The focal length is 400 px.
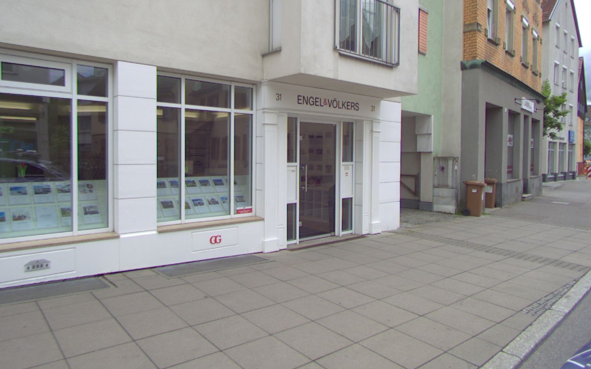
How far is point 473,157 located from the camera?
11.7 metres

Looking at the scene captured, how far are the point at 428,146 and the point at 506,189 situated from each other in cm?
374

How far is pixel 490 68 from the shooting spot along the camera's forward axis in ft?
39.9

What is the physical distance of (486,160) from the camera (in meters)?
11.9

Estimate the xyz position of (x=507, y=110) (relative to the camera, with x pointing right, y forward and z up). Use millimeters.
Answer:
(6892, 13591, 2352)

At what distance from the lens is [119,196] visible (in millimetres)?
4791

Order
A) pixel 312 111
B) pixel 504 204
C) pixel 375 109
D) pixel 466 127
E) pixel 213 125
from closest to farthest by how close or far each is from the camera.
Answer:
pixel 312 111, pixel 375 109, pixel 466 127, pixel 213 125, pixel 504 204

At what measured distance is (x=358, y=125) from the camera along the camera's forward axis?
26.3 ft

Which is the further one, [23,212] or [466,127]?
[466,127]

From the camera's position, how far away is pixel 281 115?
21.2 feet

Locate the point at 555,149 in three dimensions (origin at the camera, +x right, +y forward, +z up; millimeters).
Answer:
(19768, 32290, 2600)

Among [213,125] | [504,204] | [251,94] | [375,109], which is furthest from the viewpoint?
[504,204]

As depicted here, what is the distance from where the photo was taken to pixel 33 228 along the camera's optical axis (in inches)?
176

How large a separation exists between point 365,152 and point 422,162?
4.78 m

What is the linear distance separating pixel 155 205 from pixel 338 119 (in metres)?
4.02

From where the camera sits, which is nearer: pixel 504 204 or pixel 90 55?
pixel 90 55

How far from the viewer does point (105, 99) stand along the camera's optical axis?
15.6 feet

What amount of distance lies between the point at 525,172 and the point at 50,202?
1738cm

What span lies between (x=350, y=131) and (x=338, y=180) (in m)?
1.05

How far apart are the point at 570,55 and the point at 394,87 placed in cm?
3377

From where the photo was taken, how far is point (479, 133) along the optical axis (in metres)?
11.5

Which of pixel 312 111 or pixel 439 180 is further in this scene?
pixel 439 180

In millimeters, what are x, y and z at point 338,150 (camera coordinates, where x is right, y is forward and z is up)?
(824, 7788, 629)
